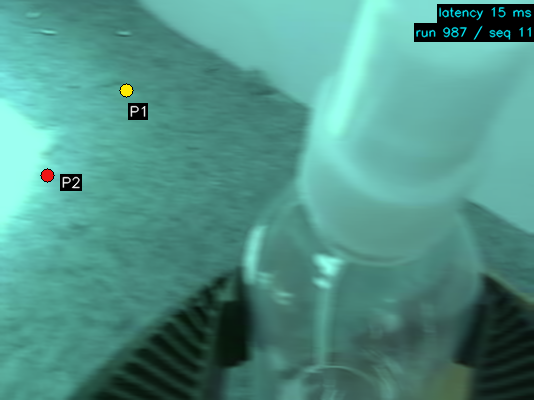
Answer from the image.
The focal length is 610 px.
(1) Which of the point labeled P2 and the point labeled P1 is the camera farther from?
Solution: The point labeled P1
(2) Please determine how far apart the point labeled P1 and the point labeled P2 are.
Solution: 12.3 centimeters
